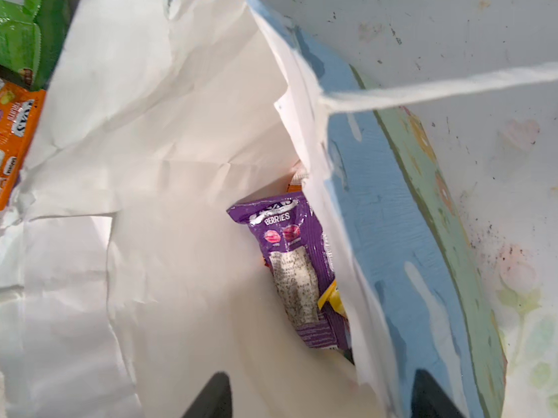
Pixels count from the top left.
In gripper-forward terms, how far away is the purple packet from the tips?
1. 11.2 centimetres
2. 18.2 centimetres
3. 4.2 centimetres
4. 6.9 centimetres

2

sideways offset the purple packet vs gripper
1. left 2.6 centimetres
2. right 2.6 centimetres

1

